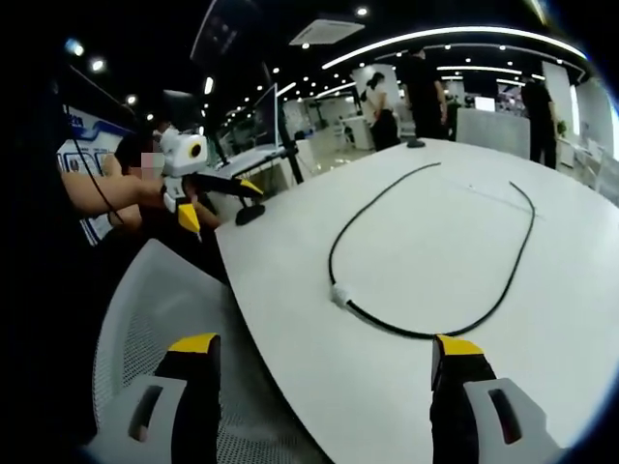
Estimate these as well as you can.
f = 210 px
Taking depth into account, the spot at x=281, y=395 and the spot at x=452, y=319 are 220 mm apart.
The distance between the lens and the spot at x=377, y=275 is 293 mm.
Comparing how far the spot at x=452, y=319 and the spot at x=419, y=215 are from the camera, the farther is the spot at x=419, y=215.
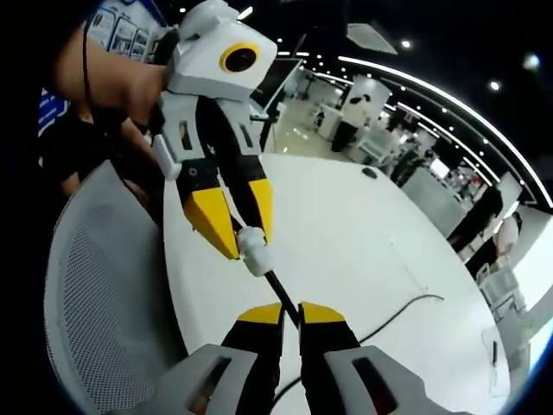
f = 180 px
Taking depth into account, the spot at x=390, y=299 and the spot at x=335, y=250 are 189 mm apart.
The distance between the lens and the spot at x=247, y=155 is 139 mm.
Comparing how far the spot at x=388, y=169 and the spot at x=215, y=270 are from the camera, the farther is the spot at x=388, y=169.
